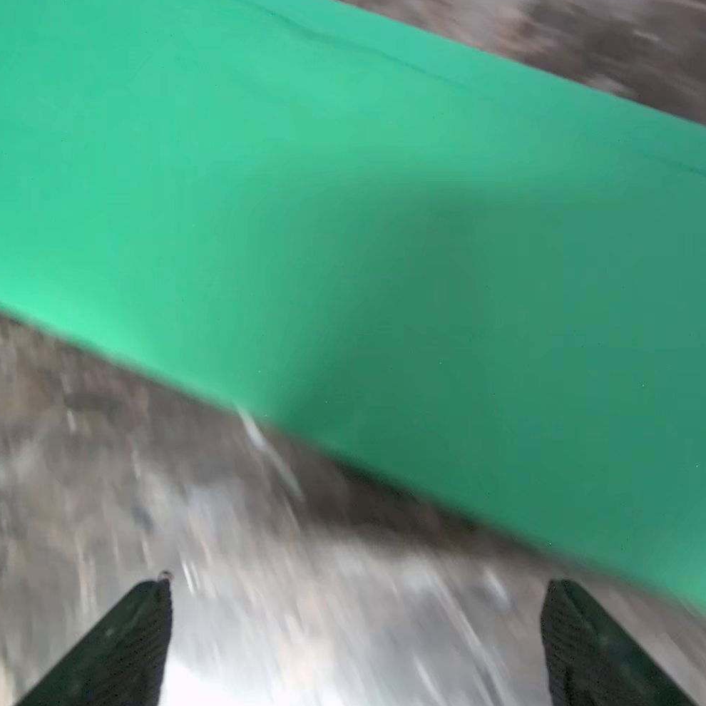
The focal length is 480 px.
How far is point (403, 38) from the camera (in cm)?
13.9
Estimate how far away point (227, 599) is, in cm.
13.1
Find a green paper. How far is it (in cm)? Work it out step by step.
Location: (540, 296)
Edge pixels: (248, 410), (396, 22)
Size in the image = sqrt((396 - 248)^2 + (410 - 22)^2) = 415 px
Physical size: about 11.2 cm
Depth = focal length * physical size / size in the image = 480 * 11.2 / 415 = 13.0 cm
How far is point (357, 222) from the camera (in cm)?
13.5
